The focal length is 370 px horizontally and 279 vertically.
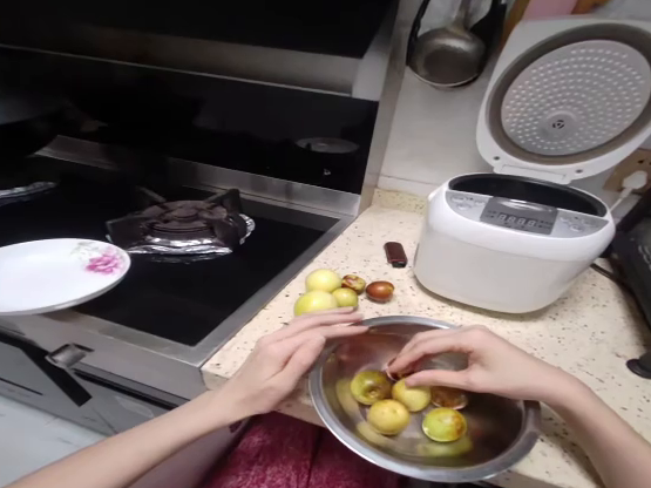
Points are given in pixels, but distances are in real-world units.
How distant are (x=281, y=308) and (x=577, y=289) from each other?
0.47 metres

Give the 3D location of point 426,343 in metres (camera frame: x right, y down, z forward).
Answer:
(0.088, 0.115, 0.304)

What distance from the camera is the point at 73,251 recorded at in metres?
0.54

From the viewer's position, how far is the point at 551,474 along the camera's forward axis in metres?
0.28

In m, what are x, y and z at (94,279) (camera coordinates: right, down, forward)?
(-0.301, 0.063, 0.492)

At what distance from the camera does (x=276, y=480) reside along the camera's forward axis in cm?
41.4

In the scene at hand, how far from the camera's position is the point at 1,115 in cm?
73.2

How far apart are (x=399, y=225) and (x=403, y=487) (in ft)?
2.38

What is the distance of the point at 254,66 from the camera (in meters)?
0.77

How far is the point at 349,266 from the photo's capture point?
573mm

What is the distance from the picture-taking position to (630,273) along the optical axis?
568 mm

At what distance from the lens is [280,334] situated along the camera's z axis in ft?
1.08

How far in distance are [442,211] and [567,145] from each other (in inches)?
11.77

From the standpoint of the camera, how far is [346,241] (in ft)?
2.14

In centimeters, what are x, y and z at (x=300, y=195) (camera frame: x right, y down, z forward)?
(-5.8, -14.6, 90.9)
